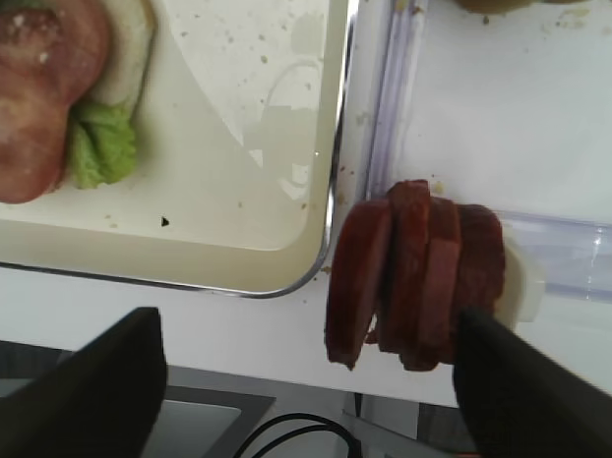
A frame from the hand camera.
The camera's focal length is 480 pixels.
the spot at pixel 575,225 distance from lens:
19.9cm.
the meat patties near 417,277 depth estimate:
14.9cm.
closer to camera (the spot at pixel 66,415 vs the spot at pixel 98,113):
The spot at pixel 66,415.
